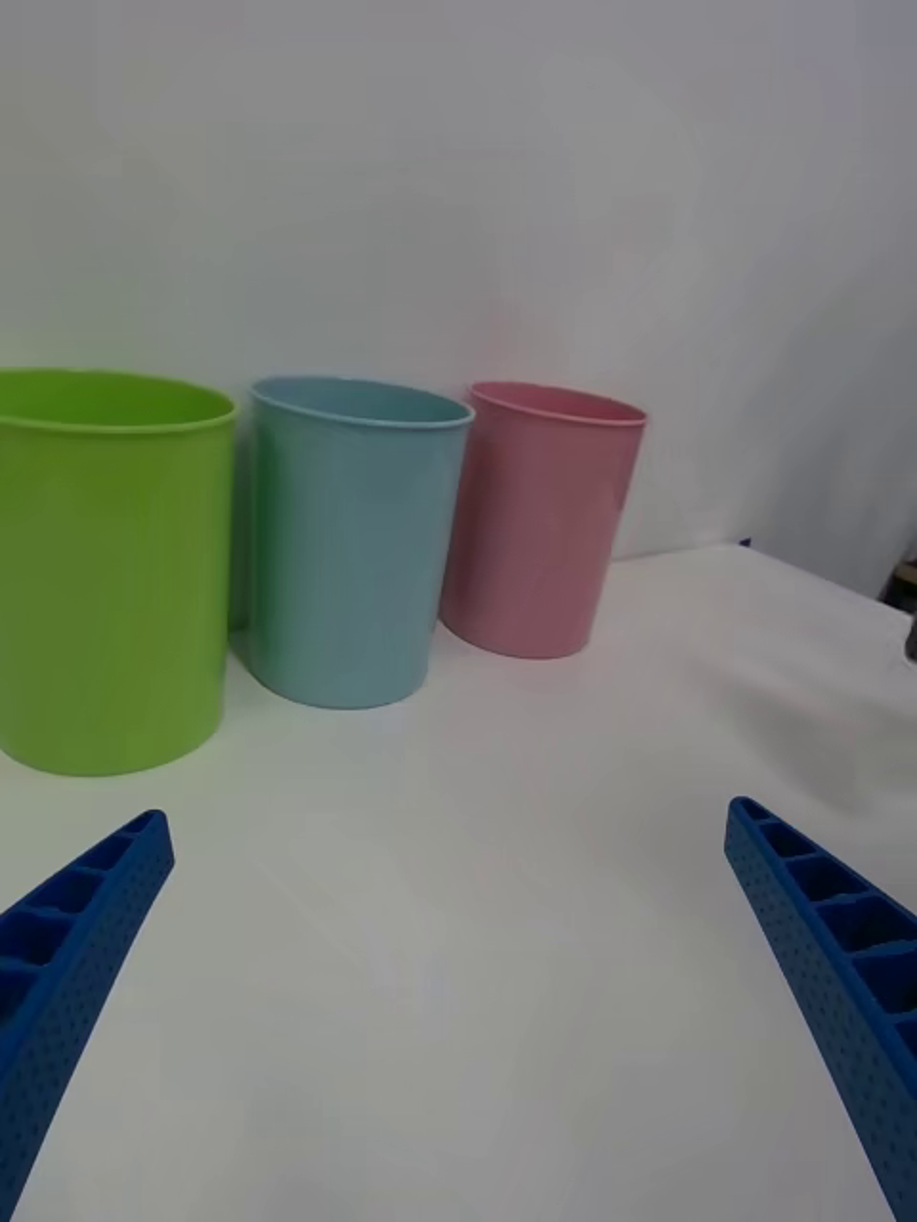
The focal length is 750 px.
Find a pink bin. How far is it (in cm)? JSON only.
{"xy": [539, 518], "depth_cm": 60.8}
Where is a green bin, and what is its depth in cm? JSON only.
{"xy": [107, 573], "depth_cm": 40.2}
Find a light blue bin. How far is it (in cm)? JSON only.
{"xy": [348, 545], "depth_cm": 49.3}
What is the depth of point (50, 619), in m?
0.407
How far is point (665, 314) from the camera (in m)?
0.786
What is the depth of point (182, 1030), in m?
0.319
